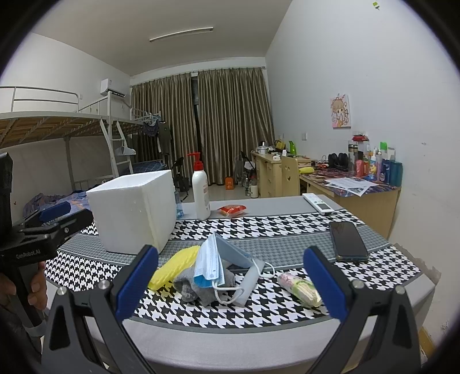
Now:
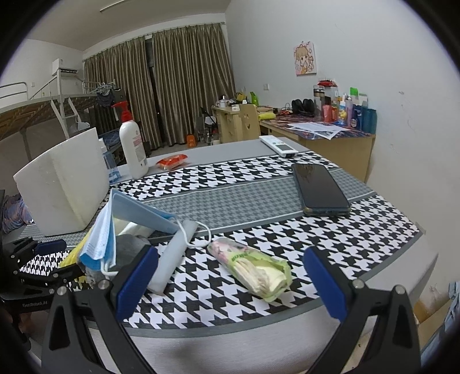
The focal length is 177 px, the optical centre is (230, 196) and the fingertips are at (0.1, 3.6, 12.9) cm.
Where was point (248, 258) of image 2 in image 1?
[305, 283]
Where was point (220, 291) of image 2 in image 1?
[283, 304]
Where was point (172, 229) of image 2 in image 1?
[247, 265]
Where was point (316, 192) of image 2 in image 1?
[345, 244]
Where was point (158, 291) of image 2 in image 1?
[242, 304]
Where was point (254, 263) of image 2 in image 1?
[309, 286]
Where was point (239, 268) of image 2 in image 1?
[301, 288]
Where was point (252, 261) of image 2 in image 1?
[308, 285]
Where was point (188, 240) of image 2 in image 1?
[260, 273]
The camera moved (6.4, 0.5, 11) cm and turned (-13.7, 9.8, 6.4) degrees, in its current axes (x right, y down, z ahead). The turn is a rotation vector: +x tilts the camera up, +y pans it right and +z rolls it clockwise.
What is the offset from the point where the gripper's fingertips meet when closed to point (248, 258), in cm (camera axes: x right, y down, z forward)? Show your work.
In image 1: (305, 283)
Lens distortion: too large to triangulate
Depth ~ 14.4 cm
Right of the camera ~ 1.5 cm
Down from the camera ~ 5.3 cm
From the fingertips = (right, down, depth) - fingertips = (1.5, 5.3, 14.4) - (0.1, 3.6, 12.9) = (1.4, 1.7, 1.5) cm
Between the fingers? no
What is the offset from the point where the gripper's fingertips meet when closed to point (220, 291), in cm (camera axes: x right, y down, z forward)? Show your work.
In image 1: (283, 304)
Lens distortion: too large to triangulate
Depth ~ 15.9 cm
Right of the camera ~ -0.9 cm
Down from the camera ~ 9.5 cm
From the fingertips = (right, down, depth) - fingertips = (-0.9, 9.5, 15.9) - (0.1, 3.6, 12.9) = (-1.0, 5.9, 3.0) cm
Between the fingers? no
